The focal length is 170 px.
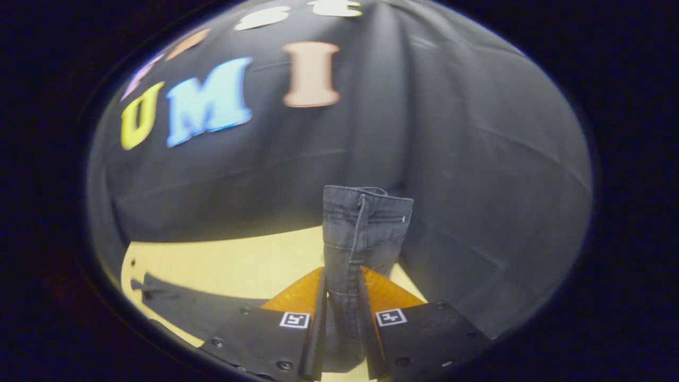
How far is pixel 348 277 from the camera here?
115 mm
